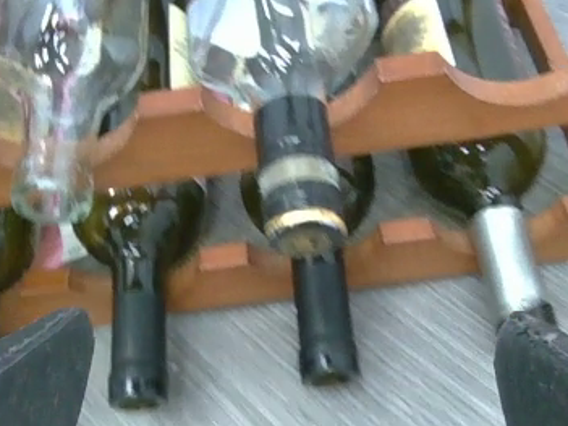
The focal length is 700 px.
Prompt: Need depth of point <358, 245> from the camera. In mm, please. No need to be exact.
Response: Around 372 mm

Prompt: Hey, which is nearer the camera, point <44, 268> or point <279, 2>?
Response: Point <279, 2>

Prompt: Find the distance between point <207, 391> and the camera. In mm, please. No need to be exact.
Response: Around 368 mm

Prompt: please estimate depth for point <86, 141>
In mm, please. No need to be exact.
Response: Around 280 mm

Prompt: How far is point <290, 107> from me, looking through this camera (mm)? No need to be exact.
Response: Around 262 mm

